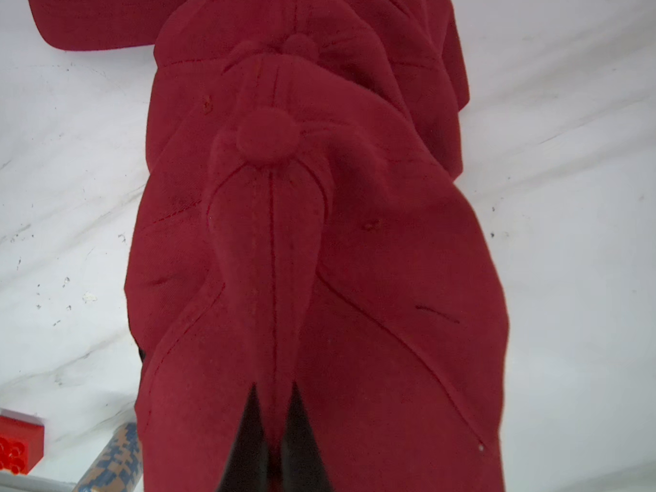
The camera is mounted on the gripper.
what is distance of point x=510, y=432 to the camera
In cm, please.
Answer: about 29.5 cm
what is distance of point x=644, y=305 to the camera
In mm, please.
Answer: about 279 mm
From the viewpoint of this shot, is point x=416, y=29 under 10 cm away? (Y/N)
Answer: N
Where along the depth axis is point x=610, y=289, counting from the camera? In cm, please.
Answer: about 27.5 cm
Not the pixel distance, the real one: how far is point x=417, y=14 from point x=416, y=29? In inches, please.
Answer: about 0.5 in
